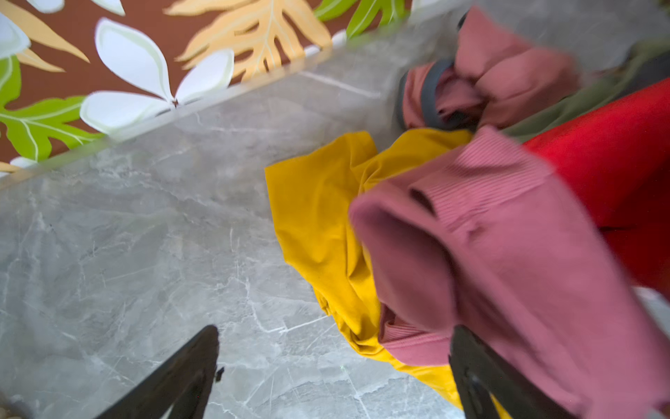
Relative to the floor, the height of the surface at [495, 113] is 6.4 centimeters.
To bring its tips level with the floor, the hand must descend 16.9 centimeters.
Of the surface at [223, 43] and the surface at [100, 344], the surface at [223, 43] is higher.
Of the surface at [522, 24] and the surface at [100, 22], the surface at [100, 22] is higher.
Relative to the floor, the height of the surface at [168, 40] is 6.4 centimeters.
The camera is 27.3 centimeters above the floor.
